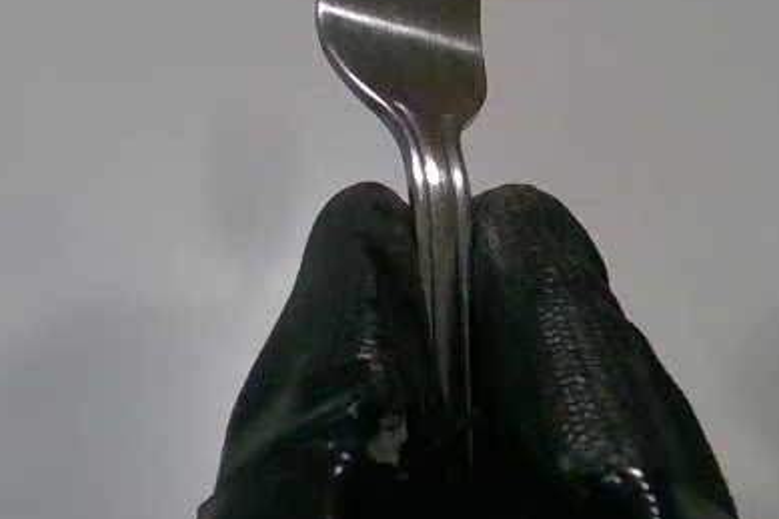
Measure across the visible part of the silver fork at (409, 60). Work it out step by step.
Real size ≈ 2.2 cm
Opposite edges: (327, 54), (483, 66)
Apparent size = √((483 - 327)² + (66 - 54)²) = 156 px
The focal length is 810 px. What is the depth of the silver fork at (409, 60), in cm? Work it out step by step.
Distance = focal length × real size / apparent size = 810 × 2.2 / 156 = 11.4 cm
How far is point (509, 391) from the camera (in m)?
0.067
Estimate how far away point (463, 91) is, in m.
0.111
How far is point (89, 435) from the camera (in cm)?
17.8
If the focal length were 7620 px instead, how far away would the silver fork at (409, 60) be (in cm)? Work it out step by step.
Distance = focal length × real size / apparent size = 7620 × 2.2 / 156 = 107.5 cm
